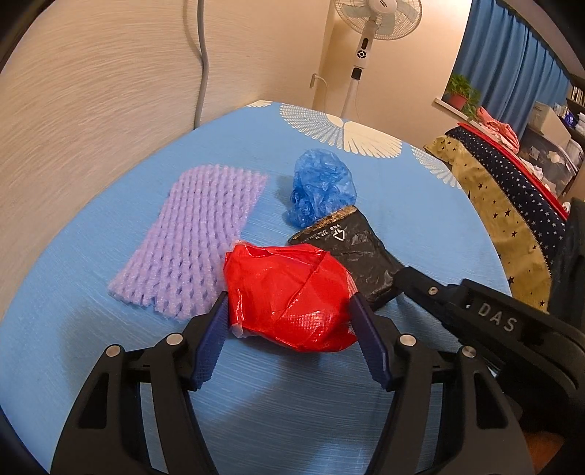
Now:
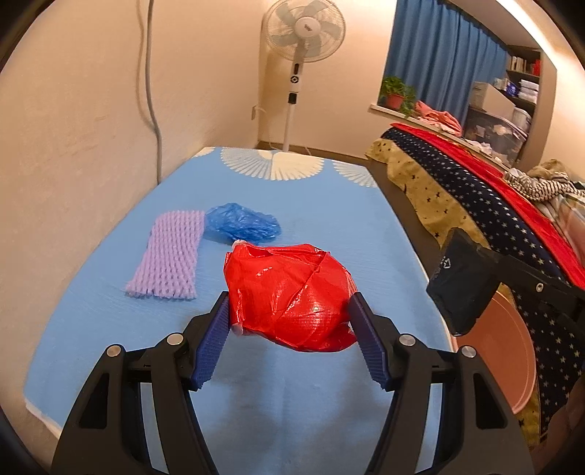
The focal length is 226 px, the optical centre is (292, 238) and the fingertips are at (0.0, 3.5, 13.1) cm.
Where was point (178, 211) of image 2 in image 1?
[217, 166]
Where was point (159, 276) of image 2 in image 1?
[167, 274]
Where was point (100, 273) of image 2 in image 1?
[80, 248]
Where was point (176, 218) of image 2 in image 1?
[212, 176]
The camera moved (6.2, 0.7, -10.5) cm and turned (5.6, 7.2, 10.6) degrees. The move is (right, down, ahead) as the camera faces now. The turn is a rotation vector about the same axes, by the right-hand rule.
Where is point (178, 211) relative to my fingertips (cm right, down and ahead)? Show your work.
Same point in image 1: (217, 166)
Lens distortion: too large to triangulate
Depth ≈ 30.8 cm
Right of the camera ≈ -17.3 cm
Down from the camera ≈ -4.1 cm
Offset = (right, down, depth) − fingertips = (-17.3, -4.1, 30.8) − (0.0, 3.5, 13.1) = (-17.3, -7.6, 17.7) cm
Between the fingers? no
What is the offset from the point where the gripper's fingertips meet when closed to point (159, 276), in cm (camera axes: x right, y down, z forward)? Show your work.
Same point in image 1: (167, 274)
Lens distortion: significant, but it mostly cancels in the depth
With the camera's turn undone = (167, 274) rotated by (-5.6, -7.2, -10.6) degrees = (135, 329)
Disparity in y = 329 − 276 = 53 px
Pixels from centre = 329 − 238 = 91 px
Depth = (focal length × move down − pixels from centre × move ahead) ÷ disparity = (226 × 0.7 − 91 × (-10.5)) ÷ 53 = (158.2 − (-955.5)) ÷ 53 = 1113.7 ÷ 53 = 21.0 cm
Right of the camera ≈ -14.4 cm
Down from the camera ≈ 4.1 cm
Offset = (right, down, depth) − fingertips = (-14.4, 4.1, 21.0) − (0.0, 3.5, 13.1) = (-14.4, 0.6, 7.9) cm
Between the fingers? no
